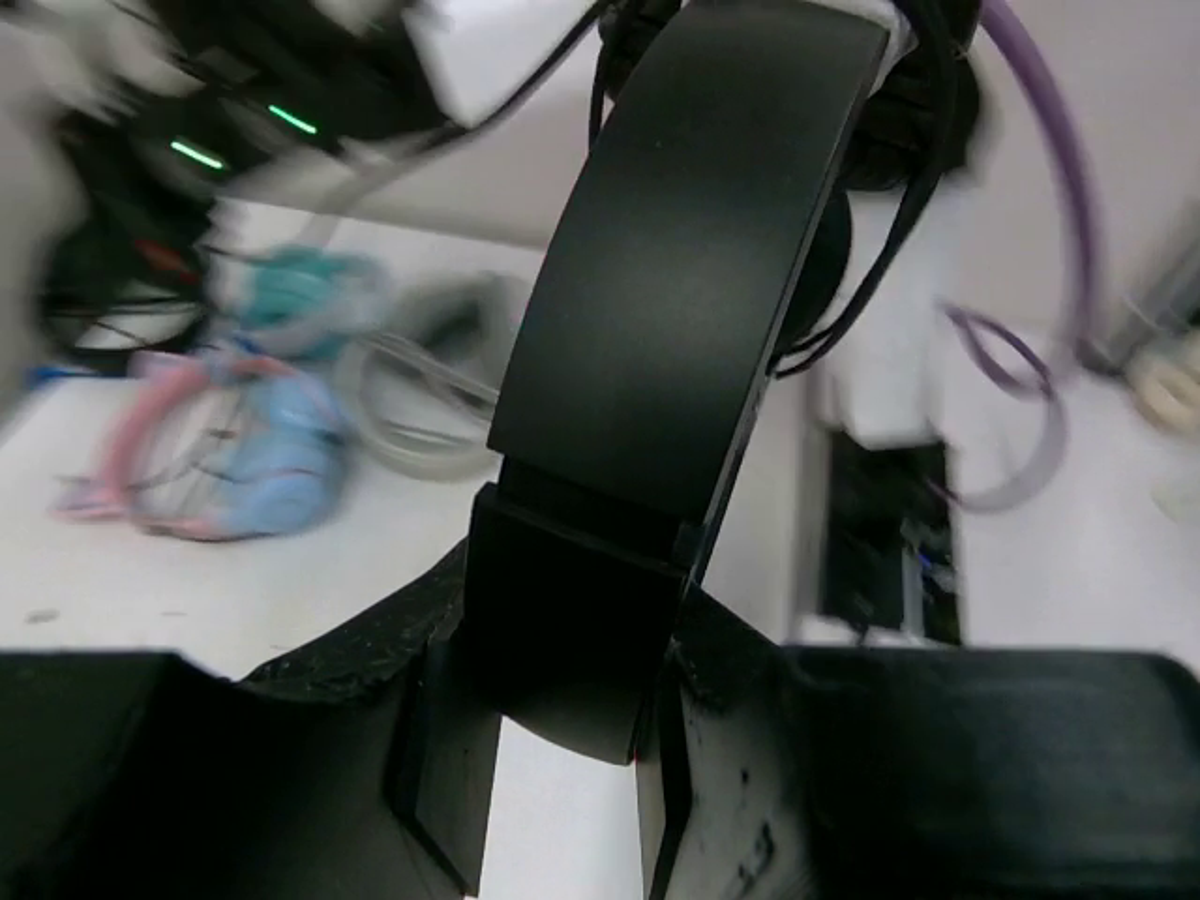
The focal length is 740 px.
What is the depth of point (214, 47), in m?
0.35
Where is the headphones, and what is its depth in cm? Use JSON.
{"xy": [282, 479], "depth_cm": 54.8}
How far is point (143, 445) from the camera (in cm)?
63.7
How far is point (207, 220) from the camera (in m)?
0.43
